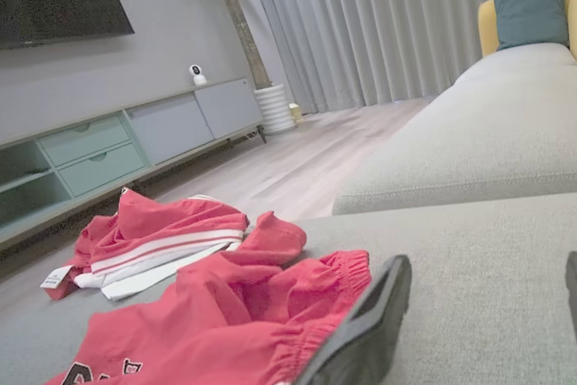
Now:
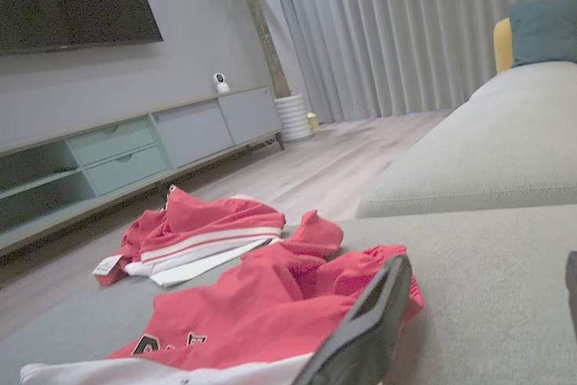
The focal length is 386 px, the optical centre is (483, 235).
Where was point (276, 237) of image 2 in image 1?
[237, 240]
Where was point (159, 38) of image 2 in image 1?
[129, 31]
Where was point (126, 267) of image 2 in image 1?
[76, 278]
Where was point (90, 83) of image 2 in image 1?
[59, 80]
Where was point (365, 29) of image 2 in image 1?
[345, 14]
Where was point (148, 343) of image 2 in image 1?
[78, 373]
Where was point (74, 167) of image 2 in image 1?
[46, 168]
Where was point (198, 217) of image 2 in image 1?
[152, 222]
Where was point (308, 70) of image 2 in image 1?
[288, 59]
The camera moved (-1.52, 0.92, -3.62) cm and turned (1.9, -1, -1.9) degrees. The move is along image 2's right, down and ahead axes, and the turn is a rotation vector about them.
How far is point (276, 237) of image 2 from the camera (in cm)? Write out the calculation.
Match in image 1: (237, 240)
Lens distortion: small
With the camera's turn undone = (237, 240) rotated by (-1.9, 1, 1.9) degrees = (246, 245)
Shift in x = 246 - 276 = -30 px
Pixels from centre = 246 - 483 = -237 px
Depth = (focal length × move right - pixels from centre × move ahead) / shift = (386 × (-1.52) - (-237) × (-3.62)) / (-30) = (-586.72 - 857.94) / (-30) = -1444.66 / (-30) = 48.2 cm
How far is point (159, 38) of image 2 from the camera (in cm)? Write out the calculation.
Match in image 1: (129, 31)
Lens distortion: too large to triangulate
Depth by eye ≈ 233.4 cm
